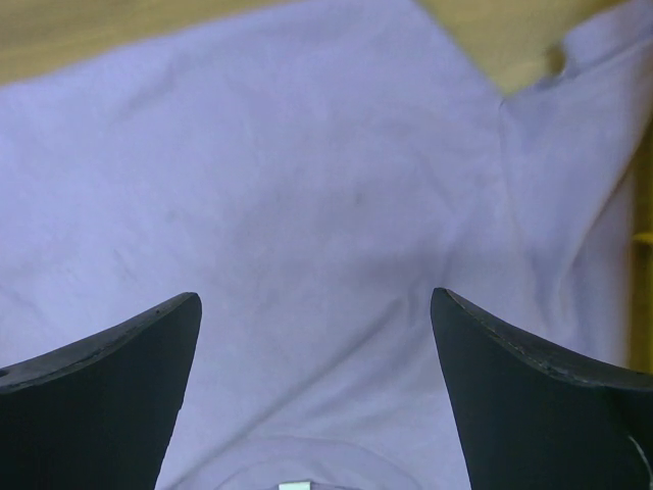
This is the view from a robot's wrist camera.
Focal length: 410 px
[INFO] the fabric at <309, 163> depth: 24 cm
